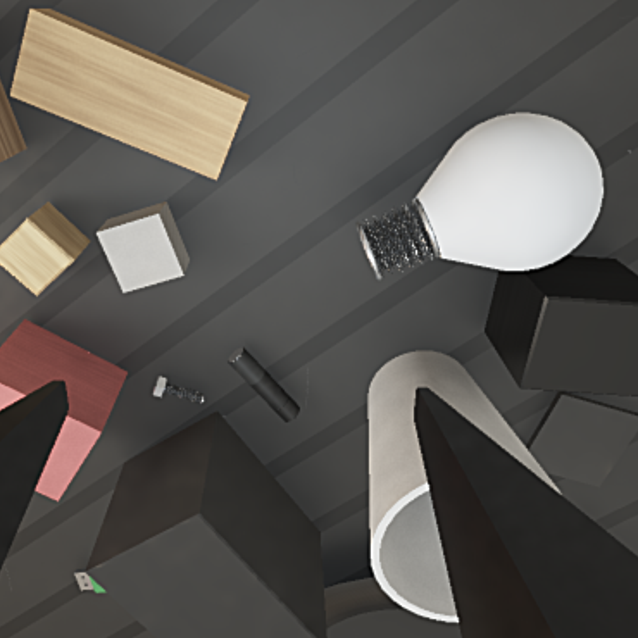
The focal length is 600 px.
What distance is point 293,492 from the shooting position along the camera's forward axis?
33.5 cm

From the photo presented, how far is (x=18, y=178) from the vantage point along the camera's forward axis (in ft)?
0.810

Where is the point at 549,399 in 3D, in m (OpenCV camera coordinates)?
(0.115, 0.039, 0.314)

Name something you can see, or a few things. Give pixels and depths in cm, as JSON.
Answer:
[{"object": "bolt", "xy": [176, 390], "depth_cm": 29.4}, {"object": "cube", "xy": [40, 249], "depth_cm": 23.7}, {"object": "block", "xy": [143, 247], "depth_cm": 24.6}, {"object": "battery", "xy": [264, 385], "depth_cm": 29.0}, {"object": "cup", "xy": [404, 476], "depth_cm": 22.0}, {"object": "bulb", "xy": [497, 200], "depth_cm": 20.7}]

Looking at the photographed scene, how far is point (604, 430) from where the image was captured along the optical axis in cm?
32.0

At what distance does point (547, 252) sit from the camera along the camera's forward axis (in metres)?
0.216

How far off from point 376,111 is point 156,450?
199mm

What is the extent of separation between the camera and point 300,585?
295 millimetres

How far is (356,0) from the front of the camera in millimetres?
223

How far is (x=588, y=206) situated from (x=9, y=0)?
228mm

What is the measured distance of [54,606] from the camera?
370 millimetres

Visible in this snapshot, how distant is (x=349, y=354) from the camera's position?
0.296 meters

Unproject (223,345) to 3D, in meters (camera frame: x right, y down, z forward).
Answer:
(-0.047, 0.013, 0.291)
